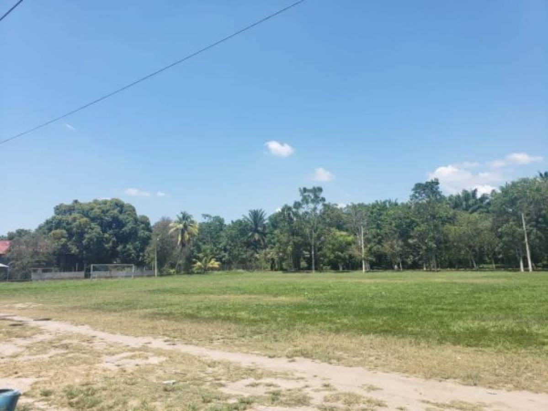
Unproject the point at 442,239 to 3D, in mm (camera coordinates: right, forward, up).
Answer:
(28191, 73000, -5630)

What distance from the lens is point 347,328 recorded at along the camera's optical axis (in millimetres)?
12391

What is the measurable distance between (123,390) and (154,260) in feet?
249

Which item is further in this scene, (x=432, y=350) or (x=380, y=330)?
(x=380, y=330)

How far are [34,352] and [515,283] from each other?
3162 cm

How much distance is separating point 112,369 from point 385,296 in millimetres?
17173

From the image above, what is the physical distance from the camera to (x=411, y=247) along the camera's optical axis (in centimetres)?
7638

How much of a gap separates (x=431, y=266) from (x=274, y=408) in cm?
7594

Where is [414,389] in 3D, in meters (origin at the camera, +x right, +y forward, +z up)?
(2.02, 6.29, -2.65)

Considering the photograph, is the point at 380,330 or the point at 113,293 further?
the point at 113,293

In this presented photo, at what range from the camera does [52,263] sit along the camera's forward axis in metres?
70.5

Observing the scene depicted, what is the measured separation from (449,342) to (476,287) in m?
19.4

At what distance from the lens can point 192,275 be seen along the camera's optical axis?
76.2 meters

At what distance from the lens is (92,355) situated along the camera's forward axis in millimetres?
9305

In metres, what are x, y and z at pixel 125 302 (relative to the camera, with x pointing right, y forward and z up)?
(-8.00, 23.38, -5.24)

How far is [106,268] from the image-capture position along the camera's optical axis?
2844 inches

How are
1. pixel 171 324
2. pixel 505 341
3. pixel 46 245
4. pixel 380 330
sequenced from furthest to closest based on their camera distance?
pixel 46 245 > pixel 171 324 > pixel 380 330 > pixel 505 341

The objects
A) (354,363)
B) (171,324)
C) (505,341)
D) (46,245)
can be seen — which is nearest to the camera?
(354,363)

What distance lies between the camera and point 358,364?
803cm

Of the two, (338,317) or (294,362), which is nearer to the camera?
(294,362)

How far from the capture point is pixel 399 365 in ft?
25.7

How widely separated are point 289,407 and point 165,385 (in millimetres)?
2166

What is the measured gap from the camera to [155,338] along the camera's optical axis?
37.5 feet
